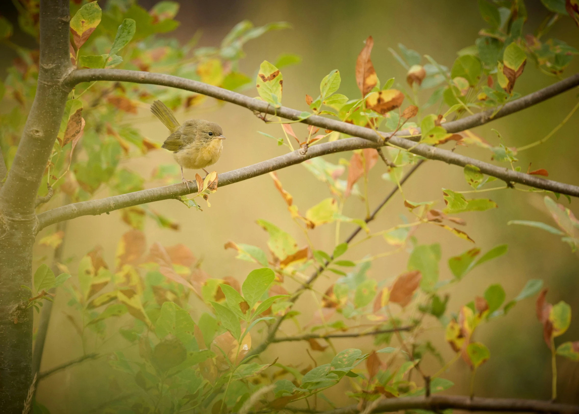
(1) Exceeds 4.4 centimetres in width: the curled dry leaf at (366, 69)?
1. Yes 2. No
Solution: 2.
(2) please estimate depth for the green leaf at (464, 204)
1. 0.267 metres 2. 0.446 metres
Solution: 2.
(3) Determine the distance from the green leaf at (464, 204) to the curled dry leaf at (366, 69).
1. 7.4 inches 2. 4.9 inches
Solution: 1.
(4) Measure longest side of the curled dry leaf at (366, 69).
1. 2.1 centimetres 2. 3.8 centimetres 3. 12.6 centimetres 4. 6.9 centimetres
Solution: 4.
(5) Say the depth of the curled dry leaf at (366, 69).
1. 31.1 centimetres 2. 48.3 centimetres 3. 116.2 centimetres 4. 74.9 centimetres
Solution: 2.
